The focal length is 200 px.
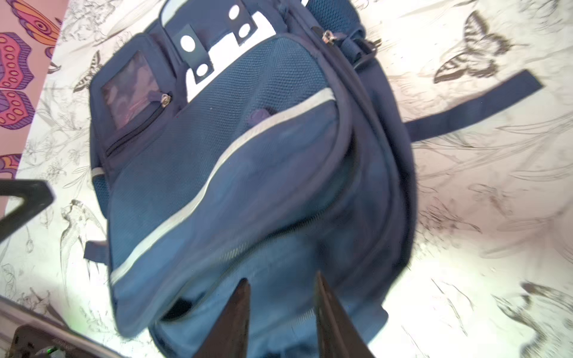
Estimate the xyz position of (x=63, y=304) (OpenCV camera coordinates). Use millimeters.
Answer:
(-346, 191, 320)

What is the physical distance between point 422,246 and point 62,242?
53.5 centimetres

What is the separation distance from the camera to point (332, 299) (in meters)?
0.078

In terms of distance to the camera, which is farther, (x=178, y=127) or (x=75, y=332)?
(x=75, y=332)

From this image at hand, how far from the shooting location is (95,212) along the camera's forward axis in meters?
0.333

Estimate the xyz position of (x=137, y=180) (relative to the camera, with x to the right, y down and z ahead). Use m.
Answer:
(-0.141, 0.005, 0.197)

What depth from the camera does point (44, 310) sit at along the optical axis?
0.327 meters

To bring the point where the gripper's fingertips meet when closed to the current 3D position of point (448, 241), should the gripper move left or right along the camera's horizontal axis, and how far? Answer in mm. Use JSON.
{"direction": "right", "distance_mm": 168}

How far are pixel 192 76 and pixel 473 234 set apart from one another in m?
0.333

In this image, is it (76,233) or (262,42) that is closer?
(262,42)

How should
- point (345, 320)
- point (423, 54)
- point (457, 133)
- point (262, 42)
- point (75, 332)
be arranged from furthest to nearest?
point (75, 332), point (423, 54), point (457, 133), point (262, 42), point (345, 320)

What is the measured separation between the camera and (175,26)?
26.1 cm

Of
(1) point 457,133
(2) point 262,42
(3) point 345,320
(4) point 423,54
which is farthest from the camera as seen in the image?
(4) point 423,54

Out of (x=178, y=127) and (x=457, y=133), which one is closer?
(x=178, y=127)

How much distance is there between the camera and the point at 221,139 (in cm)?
17.5

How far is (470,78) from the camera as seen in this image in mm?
223

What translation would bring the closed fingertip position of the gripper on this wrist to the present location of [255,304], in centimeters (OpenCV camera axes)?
(-1.8, 3.2, 4.4)

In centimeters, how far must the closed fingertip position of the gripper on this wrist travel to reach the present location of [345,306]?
7.6

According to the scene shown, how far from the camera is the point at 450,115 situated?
0.708ft

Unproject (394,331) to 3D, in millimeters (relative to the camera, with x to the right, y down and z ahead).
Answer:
(115, 147, 203)

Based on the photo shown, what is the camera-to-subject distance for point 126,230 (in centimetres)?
18.5

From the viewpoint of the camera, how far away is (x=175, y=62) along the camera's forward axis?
24.8 cm

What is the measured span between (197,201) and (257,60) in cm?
12.0

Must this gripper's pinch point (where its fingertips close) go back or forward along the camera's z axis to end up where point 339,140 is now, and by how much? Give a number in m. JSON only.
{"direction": "forward", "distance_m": 0.032}

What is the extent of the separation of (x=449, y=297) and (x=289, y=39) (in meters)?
0.267

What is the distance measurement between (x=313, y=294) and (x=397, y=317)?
0.430 feet

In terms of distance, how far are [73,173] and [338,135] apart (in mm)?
472
